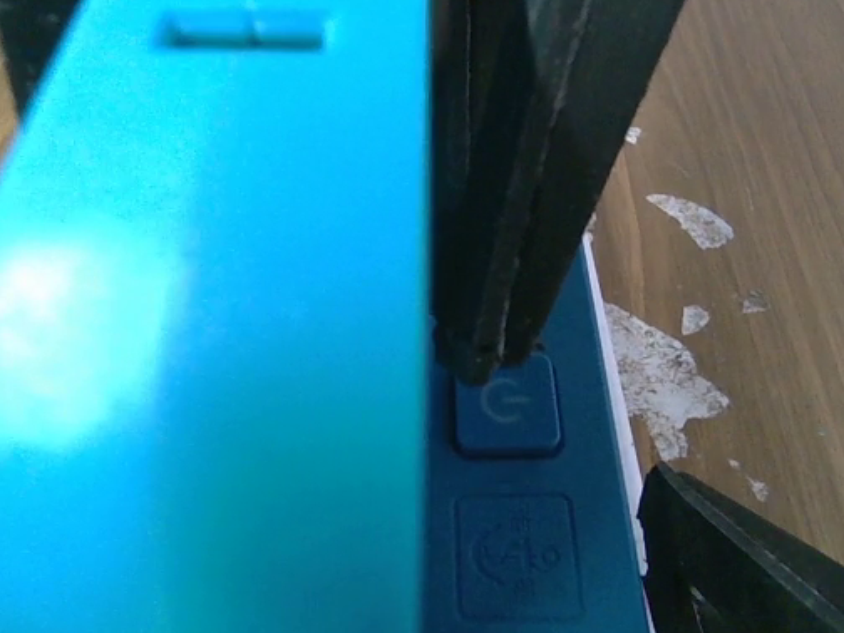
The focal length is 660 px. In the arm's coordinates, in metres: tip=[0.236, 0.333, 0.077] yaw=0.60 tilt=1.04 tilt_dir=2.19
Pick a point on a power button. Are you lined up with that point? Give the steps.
Power button: pixel (509, 416)
Where the gripper would land if it went straight down: (405, 588)
Error right in the picture ≈ 0.015 m
Error up in the picture ≈ 0.004 m
Picture right, in the arm's axes = (cos(yaw), sin(yaw)) = (cos(0.60), sin(0.60)) = (0.825, 0.565)
Picture up, in the arm's axes = (-sin(yaw), cos(yaw)) = (-0.565, 0.825)
Move = error right * picture right + error up * picture up = 0.015 * (0.825, 0.565) + 0.004 * (-0.565, 0.825) = (0.010, 0.012) m
New position = tip + move = (0.236, 0.333) + (0.010, 0.012) = (0.246, 0.345) m
Length of the move = sqrt(0.010^2 + 0.012^2) = 0.016 m
Lined up (within 0.02 m)? 0.016 < 0.02, so yes
